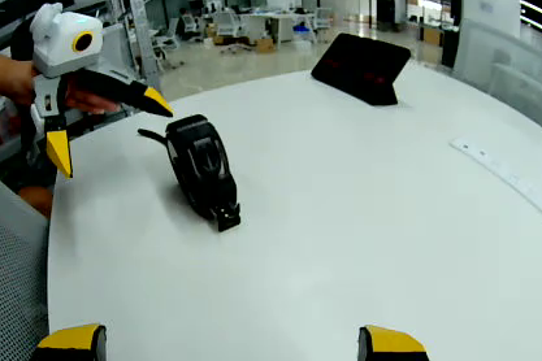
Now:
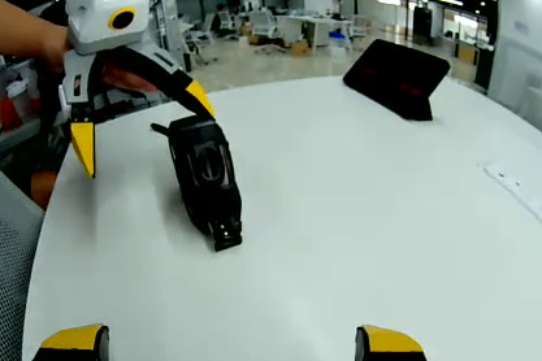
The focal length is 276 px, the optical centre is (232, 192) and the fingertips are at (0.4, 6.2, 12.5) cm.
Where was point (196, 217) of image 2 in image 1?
[198, 205]
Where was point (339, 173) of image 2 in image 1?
[318, 158]
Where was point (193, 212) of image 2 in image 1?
[194, 200]
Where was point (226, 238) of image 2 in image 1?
[228, 219]
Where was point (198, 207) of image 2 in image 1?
[199, 195]
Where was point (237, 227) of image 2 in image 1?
[236, 209]
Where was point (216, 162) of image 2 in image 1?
[214, 155]
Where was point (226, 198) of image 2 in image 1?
[223, 186]
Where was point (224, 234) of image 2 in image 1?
[225, 216]
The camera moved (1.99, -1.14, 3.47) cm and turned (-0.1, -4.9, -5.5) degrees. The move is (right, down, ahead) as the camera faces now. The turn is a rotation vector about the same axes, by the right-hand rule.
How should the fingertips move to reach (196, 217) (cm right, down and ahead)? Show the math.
In image 1: (198, 205)
Lens distortion: small
Without the rotation = (198, 205) rotated by (0.1, 4.9, 5.5) degrees = (221, 202)
Parallax in x = 221 - 196 = 25 px
Pixels from centre = 221 - 232 = -11 px
Depth = (focal length · move right - pixels from centre · move ahead) / parallax = (276 · 1.99 - (-11) · 3.47) / 25 = (549.24 - (-38.17)) / 25 = 587.41 / 25 = 23.5 cm
Right of the camera = (x - centre x) · depth / focal length = (196 - 232) · 23.5 / 276 = -3.1 cm
Down from the camera = (y - centre y) · depth / focal length = (217 - 192) · 23.5 / 276 = 2.1 cm
From the fingertips = (right, down, depth) - fingertips = (-3.1, 2.1, 23.5) - (0.4, 6.2, 12.5) = (-3.5, -4.1, 11.0) cm
Between the fingers? no
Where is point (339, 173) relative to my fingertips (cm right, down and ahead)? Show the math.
In image 1: (318, 158)
Lens distortion: small
Without the rotation = (318, 158) rotated by (0.1, 4.9, 5.5) degrees = (348, 166)
Parallax in x = 348 - 339 = 9 px, too small to triangulate
Estimated depth ≈ 28.9 cm
Right of the camera ≈ 11.9 cm
Down from the camera ≈ -2.1 cm
From the fingertips = (right, down, depth) - fingertips = (11.9, -2.1, 28.9) - (0.4, 6.2, 12.5) = (11.5, -8.3, 16.4) cm
Between the fingers? no
